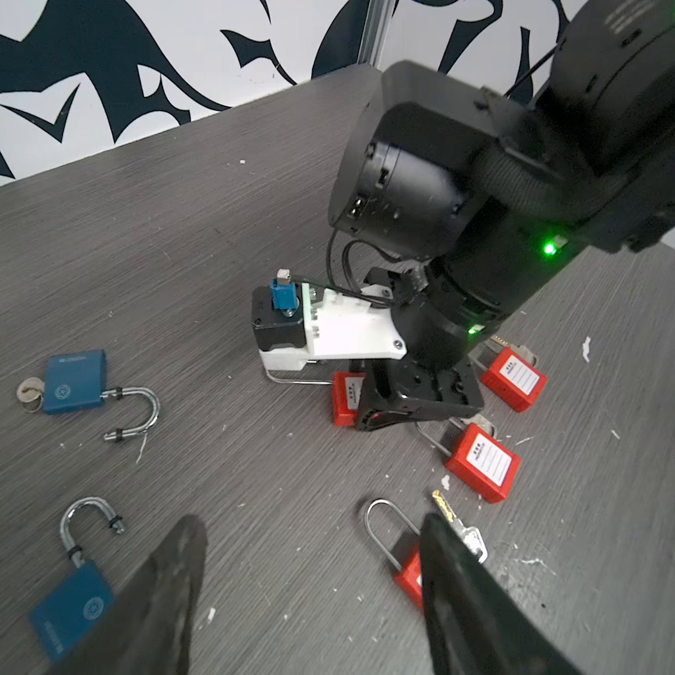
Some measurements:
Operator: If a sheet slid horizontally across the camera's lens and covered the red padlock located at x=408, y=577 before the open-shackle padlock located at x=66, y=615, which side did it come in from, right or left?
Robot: Right.
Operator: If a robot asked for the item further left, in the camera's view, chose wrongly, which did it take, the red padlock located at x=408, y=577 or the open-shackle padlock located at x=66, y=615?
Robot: The red padlock.
